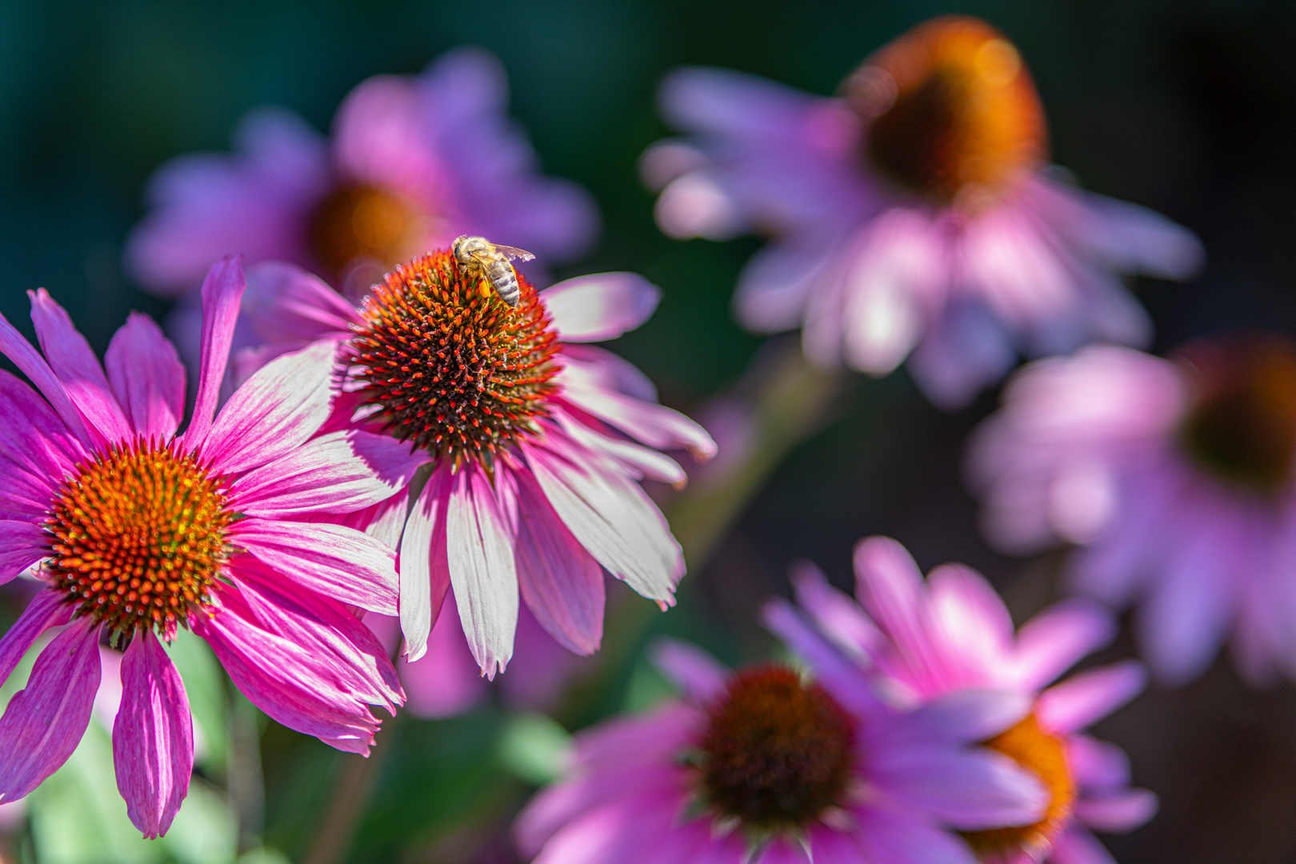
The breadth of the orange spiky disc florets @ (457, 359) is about 1 inch.
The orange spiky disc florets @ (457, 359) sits 9 inches from the camera.
